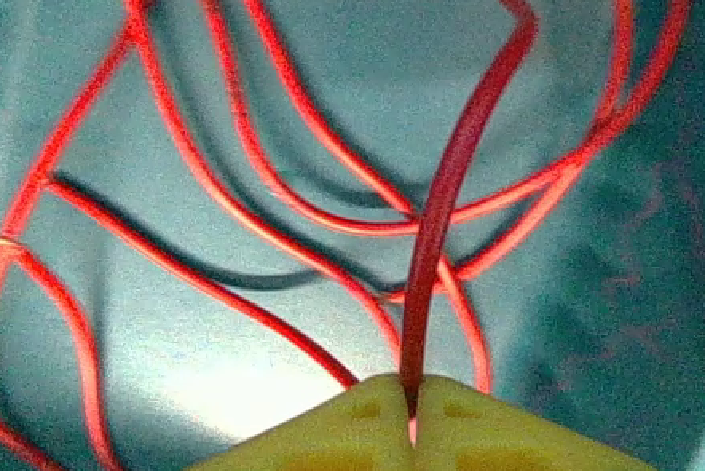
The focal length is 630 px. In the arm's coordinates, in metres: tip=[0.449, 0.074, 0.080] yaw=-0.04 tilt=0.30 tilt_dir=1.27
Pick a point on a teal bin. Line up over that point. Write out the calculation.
Teal bin: pixel (653, 320)
Going straight down, the gripper lands at: (394, 277)
Error right in the picture ≈ 0.047 m
Error up in the picture ≈ 0.003 m
Picture right, in the arm's axes = (cos(yaw), sin(yaw)) = (cos(-0.04), sin(-0.04)) = (0.999, -0.040)
Picture up, in the arm's axes = (-sin(yaw), cos(yaw)) = (0.040, 0.999)
Move = error right × picture right + error up × picture up = 0.047 × (0.999, -0.040) + 0.003 × (0.040, 0.999) = (0.047, 0.001) m
New position = tip + move = (0.449, 0.074) + (0.047, 0.001) = (0.496, 0.075) m
Length of the move = √(0.047² + 0.001²) = 0.047 m
Lined up to begin with (within 0.02 m)? 0.047 ≥ 0.02, so no
